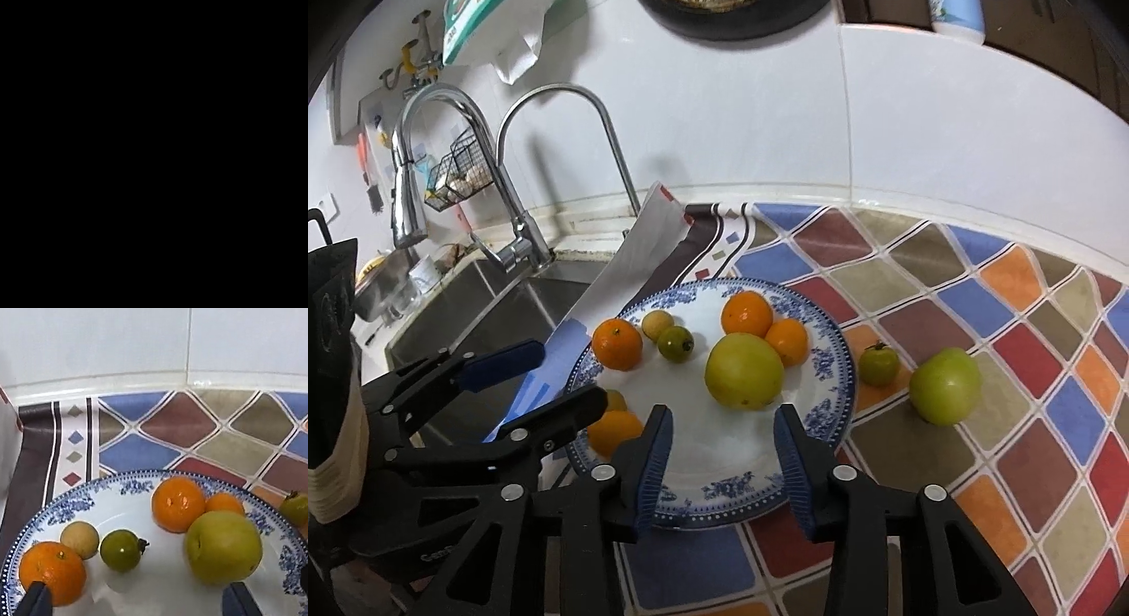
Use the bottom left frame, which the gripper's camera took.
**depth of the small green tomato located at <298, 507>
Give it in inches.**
10.3 inches.

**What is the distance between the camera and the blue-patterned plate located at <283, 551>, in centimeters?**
23.3 centimeters.

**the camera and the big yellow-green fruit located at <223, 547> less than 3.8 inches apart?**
No.

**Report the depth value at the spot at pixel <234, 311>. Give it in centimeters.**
36.6 centimeters.

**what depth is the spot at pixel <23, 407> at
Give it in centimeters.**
35.3 centimeters.

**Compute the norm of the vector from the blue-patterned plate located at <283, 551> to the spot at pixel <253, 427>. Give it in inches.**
8.2 inches.

